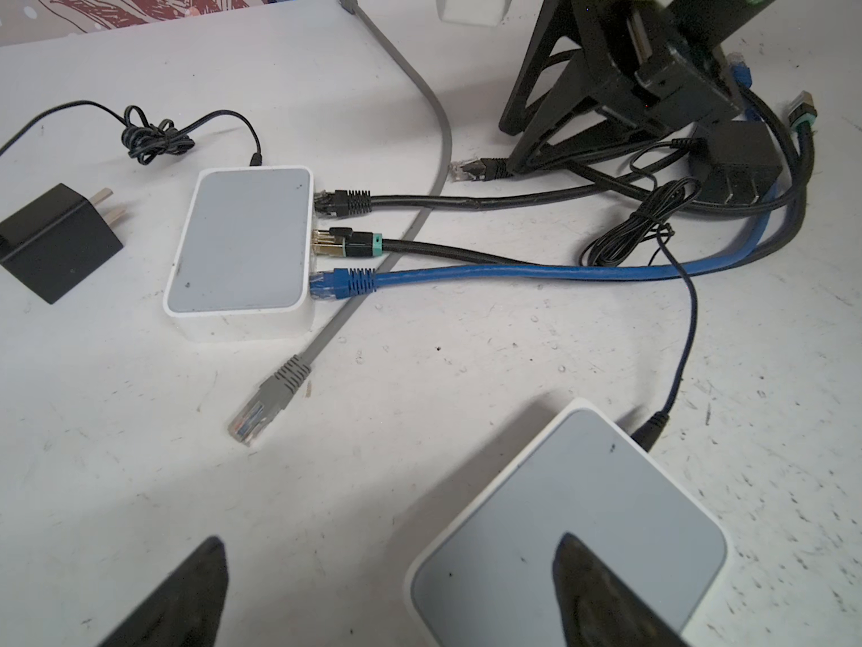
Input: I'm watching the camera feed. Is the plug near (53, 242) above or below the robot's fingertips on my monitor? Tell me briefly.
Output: In the photo, the plug near (53, 242) is above the robot's fingertips.
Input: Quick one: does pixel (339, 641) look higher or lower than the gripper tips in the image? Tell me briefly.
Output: Pixel (339, 641) is lower in the image.
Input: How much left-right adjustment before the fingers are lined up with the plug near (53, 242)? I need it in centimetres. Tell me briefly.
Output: For the plug near (53, 242): 16.9 cm to the left.
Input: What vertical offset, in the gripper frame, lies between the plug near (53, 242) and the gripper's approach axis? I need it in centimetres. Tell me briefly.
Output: The plug near (53, 242) is 3.8 cm up.
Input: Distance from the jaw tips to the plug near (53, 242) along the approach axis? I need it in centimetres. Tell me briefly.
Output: Around 13.6 cm forward.
